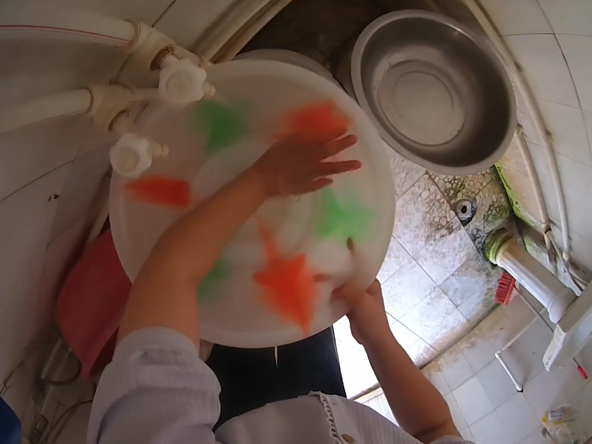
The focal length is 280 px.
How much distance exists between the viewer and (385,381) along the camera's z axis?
1.088ft

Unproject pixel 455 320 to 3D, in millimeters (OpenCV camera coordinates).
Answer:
(1141, 688, 1629)

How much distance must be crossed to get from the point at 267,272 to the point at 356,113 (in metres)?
0.286

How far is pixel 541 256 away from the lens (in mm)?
1213

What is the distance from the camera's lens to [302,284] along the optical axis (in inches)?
16.92

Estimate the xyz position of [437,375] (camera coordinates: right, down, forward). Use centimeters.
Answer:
(108.3, 116.1, 165.4)

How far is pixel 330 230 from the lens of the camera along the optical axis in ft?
1.473

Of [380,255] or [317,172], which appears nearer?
[380,255]

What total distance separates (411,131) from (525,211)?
3.500 ft

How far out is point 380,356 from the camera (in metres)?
0.330

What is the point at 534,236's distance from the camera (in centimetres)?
114.8

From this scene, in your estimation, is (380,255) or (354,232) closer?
(380,255)

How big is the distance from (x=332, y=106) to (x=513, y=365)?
1.944 meters

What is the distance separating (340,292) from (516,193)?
4.285ft

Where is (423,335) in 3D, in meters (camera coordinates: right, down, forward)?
(0.886, 0.773, 1.639)

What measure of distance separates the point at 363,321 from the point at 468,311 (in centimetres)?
174.4

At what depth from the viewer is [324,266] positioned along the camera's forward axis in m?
0.426

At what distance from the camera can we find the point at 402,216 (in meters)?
1.179

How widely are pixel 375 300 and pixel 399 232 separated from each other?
955 millimetres

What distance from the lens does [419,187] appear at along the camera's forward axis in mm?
1121
